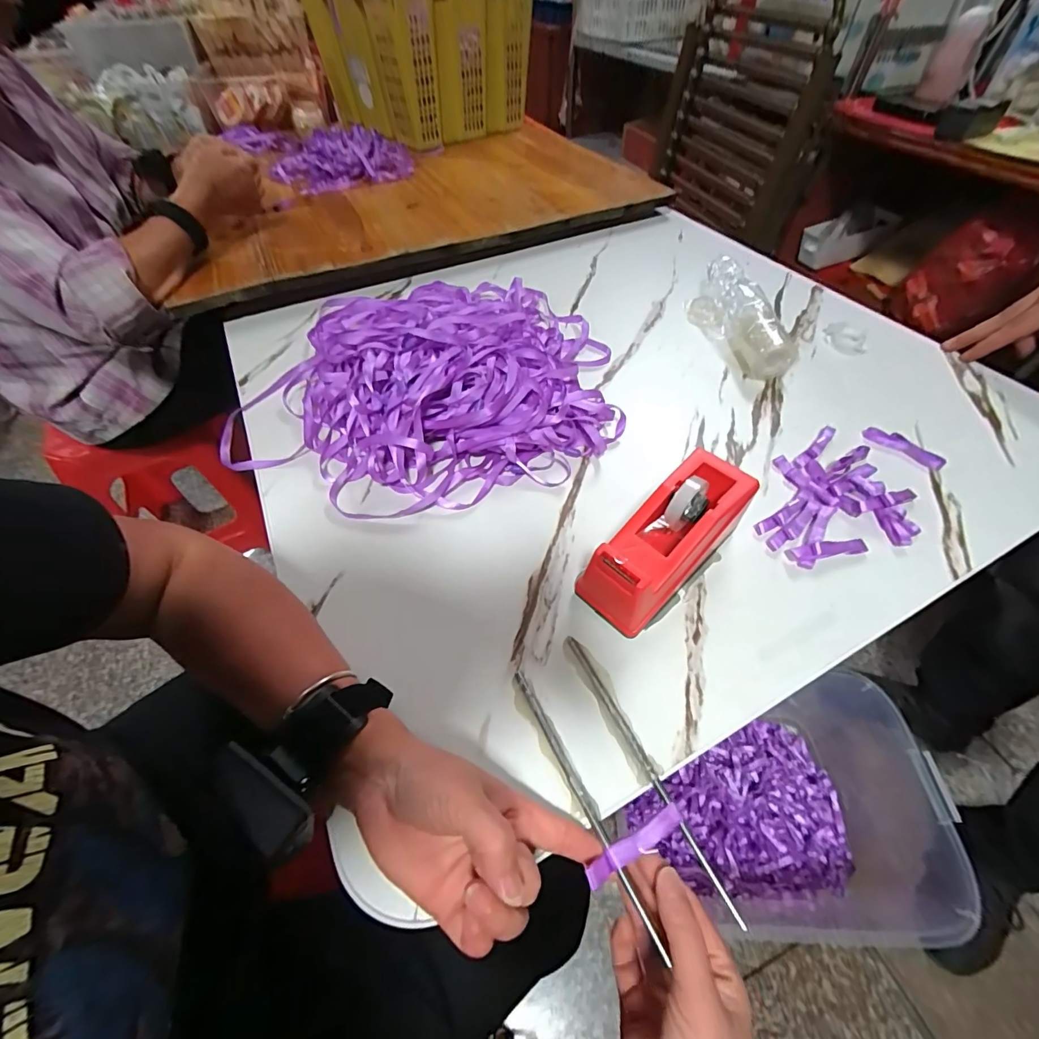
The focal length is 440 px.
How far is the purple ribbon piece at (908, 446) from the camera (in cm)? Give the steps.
Endpoints: (865, 429), (944, 465)
Real size: about 8.7 cm
Size in the image = sqrt((944 - 865)^2 + (465 - 429)^2) = 87 px
Depth = focal length * real size / size in the image = 440 * 8.7 / 87 = 44.0 cm
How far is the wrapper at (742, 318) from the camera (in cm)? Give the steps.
Endpoints: (703, 280), (788, 370)
Real size: about 16.1 cm
Size in the image = sqrt((788 - 703)^2 + (370 - 280)^2) = 124 px
Depth = focal length * real size / size in the image = 440 * 16.1 / 124 = 57.1 cm
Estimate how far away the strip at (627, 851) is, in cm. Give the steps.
Endpoints: (588, 879), (679, 813)
Real size: about 6.6 cm
Size in the image = sqrt((679 - 588)^2 + (879 - 813)^2) = 112 px
Depth = focal length * real size / size in the image = 440 * 6.6 / 112 = 25.9 cm
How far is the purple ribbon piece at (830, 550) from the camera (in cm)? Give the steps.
Endpoints: (789, 561), (863, 540)
Real size: about 6.5 cm
Size in the image = sqrt((863 - 789)^2 + (561 - 540)^2) = 77 px
Depth = focal length * real size / size in the image = 440 * 6.5 / 77 = 37.1 cm
